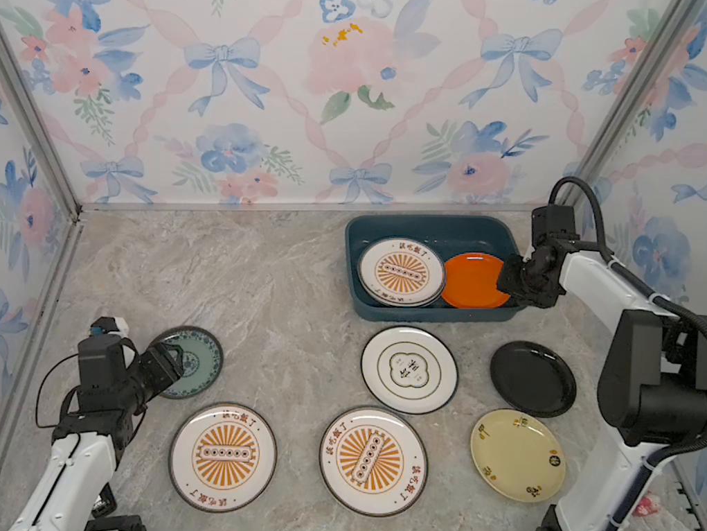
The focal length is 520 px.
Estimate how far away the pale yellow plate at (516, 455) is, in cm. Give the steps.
Opposite edges: (471, 455), (562, 455)
True size ≈ 15.1 cm
Size in the image = 562 − 471 = 91 px
Depth = focal length × true size / size in the image = 520 × 15.1 / 91 = 86.3 cm
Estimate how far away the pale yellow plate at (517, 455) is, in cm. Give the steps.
Opposite edges: (517, 410), (517, 500)
True size ≈ 15.0 cm
Size in the image = 500 − 410 = 90 px
Depth = focal length × true size / size in the image = 520 × 15.0 / 90 = 86.7 cm
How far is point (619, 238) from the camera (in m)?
1.086
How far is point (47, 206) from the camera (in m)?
1.176
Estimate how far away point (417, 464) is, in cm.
84.8
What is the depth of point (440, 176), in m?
1.209
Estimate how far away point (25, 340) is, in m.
1.061
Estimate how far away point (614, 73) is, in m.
1.005
